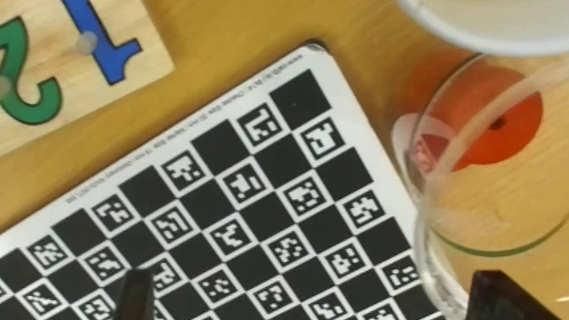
How far does the camera sit from the orange block located at (x=508, y=120)?
about 24.8 centimetres

Who's farther from the camera here, the point at (x=21, y=125) or the point at (x=177, y=254)?
the point at (x=177, y=254)

What is the Euclidean distance between the orange block located at (x=508, y=120) and the point at (x=177, y=254)?
about 15.3 centimetres

So how far away from us is the point at (x=361, y=65) in this picture?
about 26.0 centimetres

